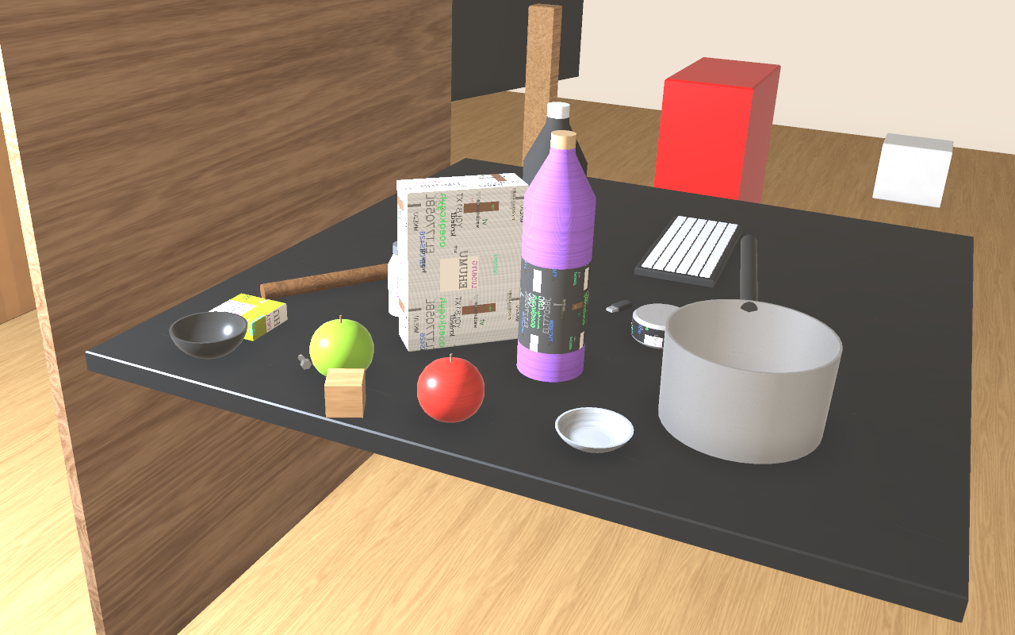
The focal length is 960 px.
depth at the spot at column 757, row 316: 1.20 metres
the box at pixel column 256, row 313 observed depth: 1.33 metres
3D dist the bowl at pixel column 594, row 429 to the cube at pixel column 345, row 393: 0.29 metres
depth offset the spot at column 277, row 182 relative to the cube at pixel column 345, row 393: 0.53 metres
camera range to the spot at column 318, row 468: 1.96 metres
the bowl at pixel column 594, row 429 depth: 1.12 metres
